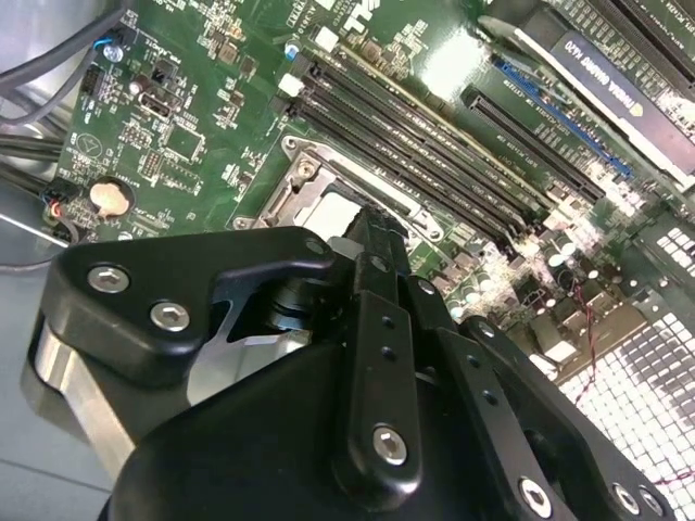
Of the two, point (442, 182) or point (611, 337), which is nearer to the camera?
point (442, 182)

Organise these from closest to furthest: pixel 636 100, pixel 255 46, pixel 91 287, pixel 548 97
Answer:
pixel 91 287
pixel 636 100
pixel 548 97
pixel 255 46

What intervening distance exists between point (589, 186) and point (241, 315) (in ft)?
0.63

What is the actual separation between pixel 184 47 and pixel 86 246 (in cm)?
15.0

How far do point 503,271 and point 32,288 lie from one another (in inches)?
10.11

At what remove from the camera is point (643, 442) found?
0.21 meters

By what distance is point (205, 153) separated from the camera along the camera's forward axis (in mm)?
219

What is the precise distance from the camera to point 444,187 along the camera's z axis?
0.734 feet

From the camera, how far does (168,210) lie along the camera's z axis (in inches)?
9.36

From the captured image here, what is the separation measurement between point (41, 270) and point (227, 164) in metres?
0.11

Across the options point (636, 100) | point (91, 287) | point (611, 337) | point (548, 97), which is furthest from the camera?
point (611, 337)

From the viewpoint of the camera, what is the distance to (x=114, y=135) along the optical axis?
0.21 metres

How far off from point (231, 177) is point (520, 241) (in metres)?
0.16

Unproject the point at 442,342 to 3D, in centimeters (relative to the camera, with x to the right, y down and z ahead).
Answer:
(2.2, 1.9, 9.6)

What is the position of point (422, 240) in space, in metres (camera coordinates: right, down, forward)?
(0.044, -0.010, 0.247)

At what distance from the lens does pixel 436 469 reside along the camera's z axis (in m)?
0.07

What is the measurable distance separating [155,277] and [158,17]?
158 millimetres

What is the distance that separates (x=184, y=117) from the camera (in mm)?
208

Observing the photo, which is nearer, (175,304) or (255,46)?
(175,304)

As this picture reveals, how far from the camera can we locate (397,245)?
14.4cm

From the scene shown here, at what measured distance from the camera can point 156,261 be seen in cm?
8.0

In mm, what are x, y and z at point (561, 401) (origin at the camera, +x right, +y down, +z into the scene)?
(50, 33, 99)
